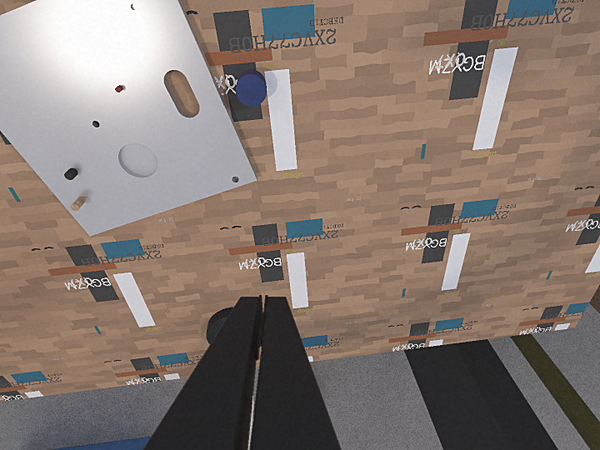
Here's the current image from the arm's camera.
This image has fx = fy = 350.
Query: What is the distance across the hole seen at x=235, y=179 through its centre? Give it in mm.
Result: 8 mm
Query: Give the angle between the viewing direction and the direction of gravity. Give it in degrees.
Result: 35 deg
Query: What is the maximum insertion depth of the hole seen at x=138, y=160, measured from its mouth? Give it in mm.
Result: 5 mm
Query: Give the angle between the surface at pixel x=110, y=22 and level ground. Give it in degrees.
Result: 0 deg
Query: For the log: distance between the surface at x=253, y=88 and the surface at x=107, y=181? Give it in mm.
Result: 187 mm
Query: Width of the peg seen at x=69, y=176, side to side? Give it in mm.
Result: 9 mm
